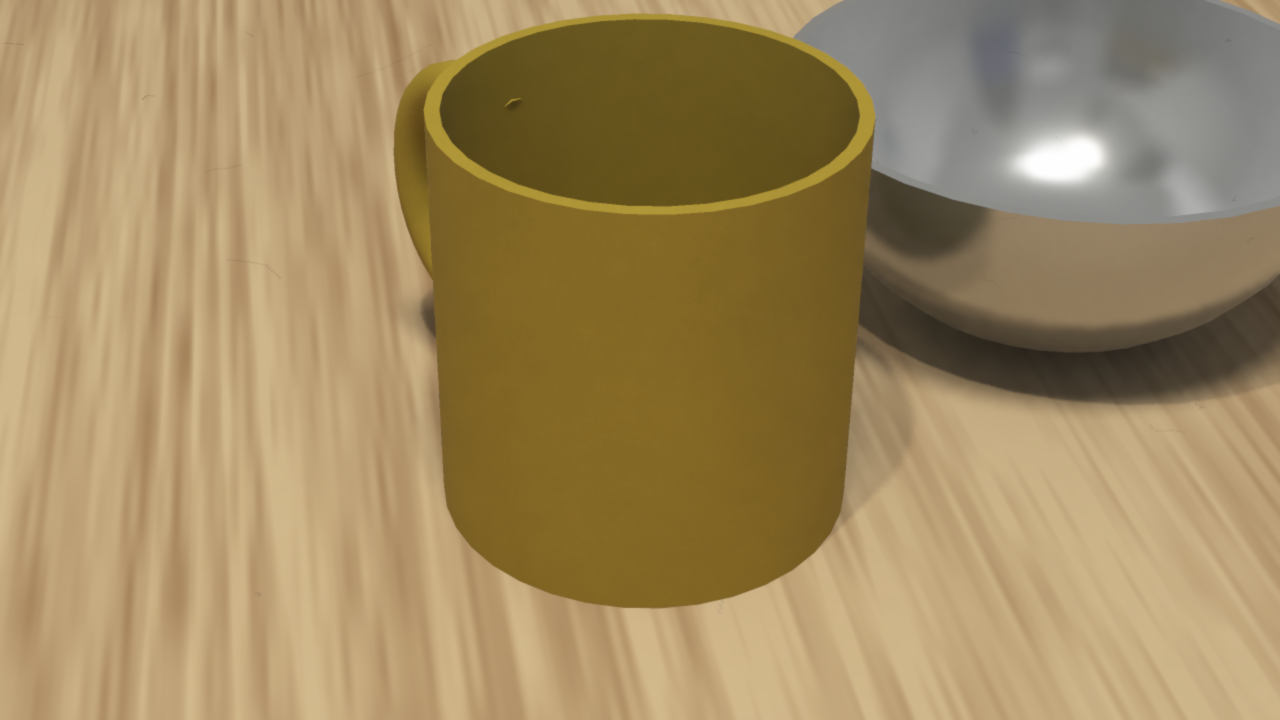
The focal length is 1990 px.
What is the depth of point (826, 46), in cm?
50.9
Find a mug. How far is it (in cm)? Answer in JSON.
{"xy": [641, 327], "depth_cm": 36.5}
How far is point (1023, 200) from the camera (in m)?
0.535
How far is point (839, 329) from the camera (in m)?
0.391
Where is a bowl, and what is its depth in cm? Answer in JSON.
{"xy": [1067, 148], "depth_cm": 53.9}
